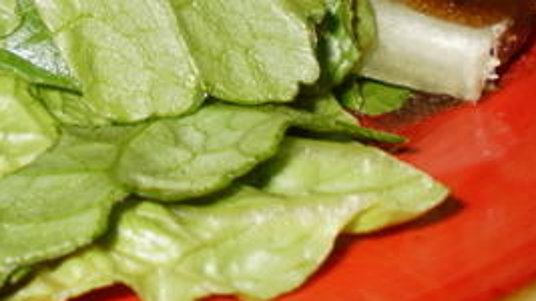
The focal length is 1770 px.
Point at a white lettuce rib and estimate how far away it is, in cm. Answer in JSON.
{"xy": [430, 51], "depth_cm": 34.6}
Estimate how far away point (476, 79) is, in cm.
34.3
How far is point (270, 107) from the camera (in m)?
0.321
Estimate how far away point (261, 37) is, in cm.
32.0
